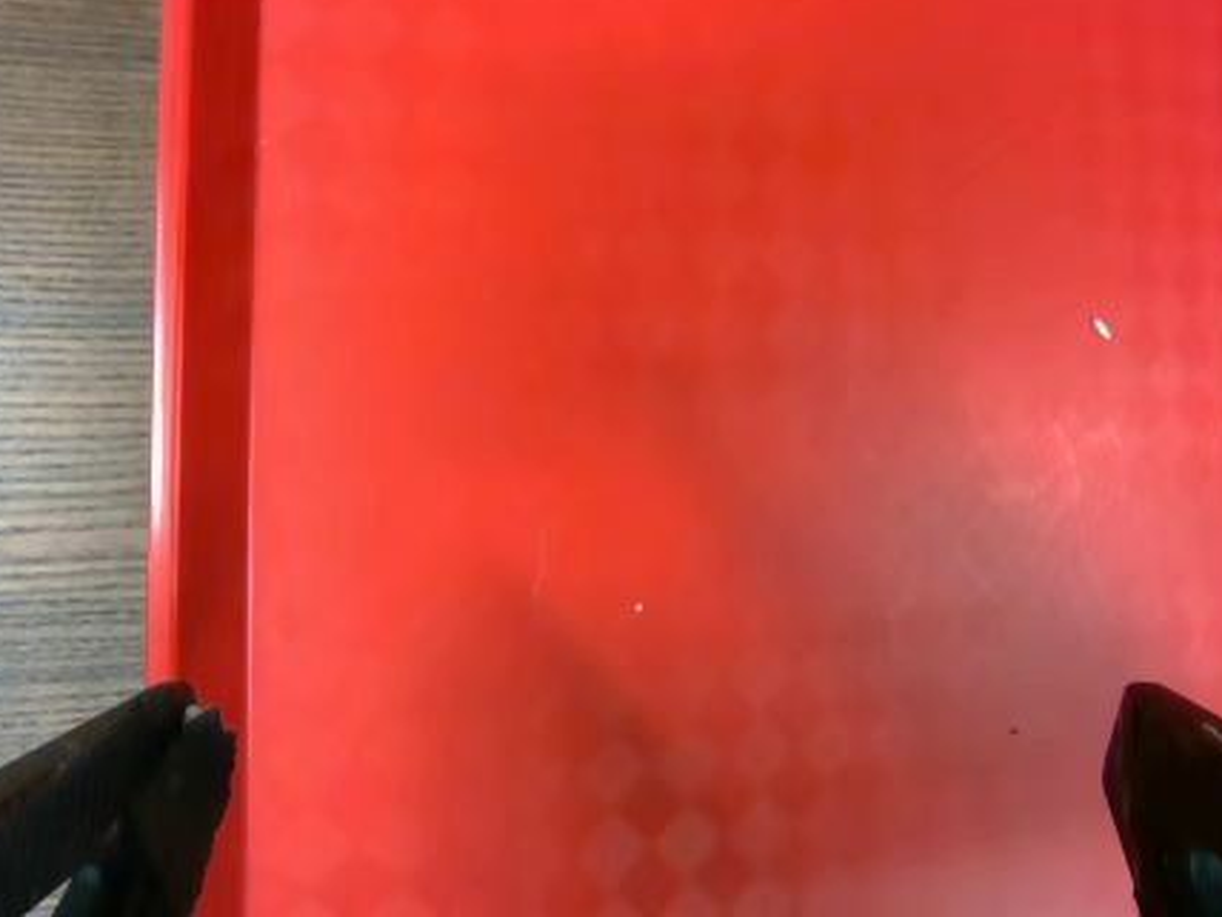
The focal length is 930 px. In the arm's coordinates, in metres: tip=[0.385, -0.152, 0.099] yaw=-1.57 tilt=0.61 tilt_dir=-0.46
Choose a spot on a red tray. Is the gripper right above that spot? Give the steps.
Red tray: at (758, 415)
Where the gripper would land: (512, 604)
Gap right in the image ≈ 0.055 m
Gap up in the image ≈ 0.042 m
Image right, in the arm's axes = (cos(yaw), sin(yaw)) = (cos(-1.57), sin(-1.57)) = (0.001, -1.000)
Image up, in the arm's axes = (-sin(yaw), cos(yaw)) = (1.000, 0.001)
Move = gap right × image right + gap up × image up = 0.055 × (0.001, -1.000) + 0.042 × (1.000, 0.001) = (0.042, -0.055) m
New position = tip + move = (0.385, -0.152) + (0.042, -0.055) = (0.427, -0.207) m
Distance to move = √(0.042² + (-0.055)²) = 0.069 m
Lined up (within 0.02 m)? 0.069 ≥ 0.02, so no
